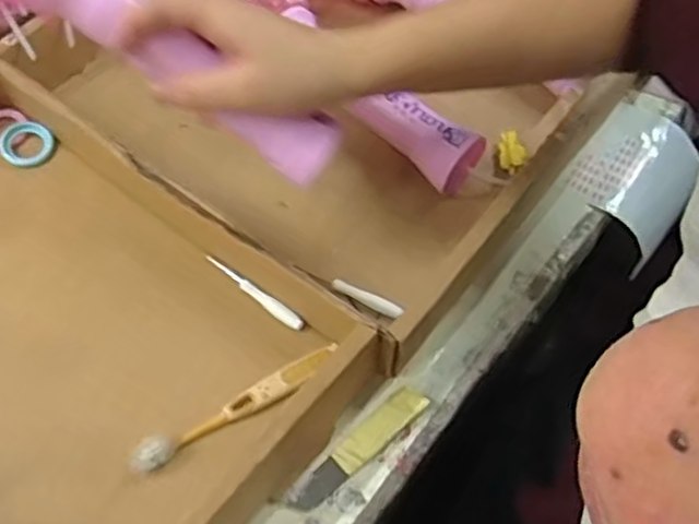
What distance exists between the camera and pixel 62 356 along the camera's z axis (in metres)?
0.47

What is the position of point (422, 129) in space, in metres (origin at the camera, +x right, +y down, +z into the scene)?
(0.052, -0.094, 0.522)

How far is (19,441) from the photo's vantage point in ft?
1.46

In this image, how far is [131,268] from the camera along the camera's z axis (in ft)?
1.66

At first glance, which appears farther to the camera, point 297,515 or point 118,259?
point 118,259

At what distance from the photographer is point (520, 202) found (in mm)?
486

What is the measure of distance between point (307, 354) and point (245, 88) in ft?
0.55

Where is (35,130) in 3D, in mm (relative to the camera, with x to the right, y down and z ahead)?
(-237, -99, 556)

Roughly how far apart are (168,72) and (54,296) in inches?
7.07

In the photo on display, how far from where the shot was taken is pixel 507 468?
23.50 inches

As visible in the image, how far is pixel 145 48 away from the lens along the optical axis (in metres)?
0.41

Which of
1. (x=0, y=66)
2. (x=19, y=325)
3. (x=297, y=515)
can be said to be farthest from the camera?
(x=0, y=66)

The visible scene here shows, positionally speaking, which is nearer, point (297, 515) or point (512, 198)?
point (297, 515)

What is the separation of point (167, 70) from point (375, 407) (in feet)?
0.78

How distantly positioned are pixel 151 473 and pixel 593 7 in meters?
0.36

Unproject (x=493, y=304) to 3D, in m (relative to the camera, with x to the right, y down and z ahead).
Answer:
(0.098, 0.029, 0.501)

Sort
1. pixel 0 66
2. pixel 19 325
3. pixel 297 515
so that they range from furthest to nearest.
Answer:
pixel 0 66
pixel 19 325
pixel 297 515

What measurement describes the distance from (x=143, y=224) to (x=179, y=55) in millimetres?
153

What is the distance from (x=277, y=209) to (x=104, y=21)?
17.9 cm

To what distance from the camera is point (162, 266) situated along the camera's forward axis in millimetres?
506

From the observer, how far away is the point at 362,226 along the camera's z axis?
52.9 centimetres

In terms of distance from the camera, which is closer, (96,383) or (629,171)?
(96,383)

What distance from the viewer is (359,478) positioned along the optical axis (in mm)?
440
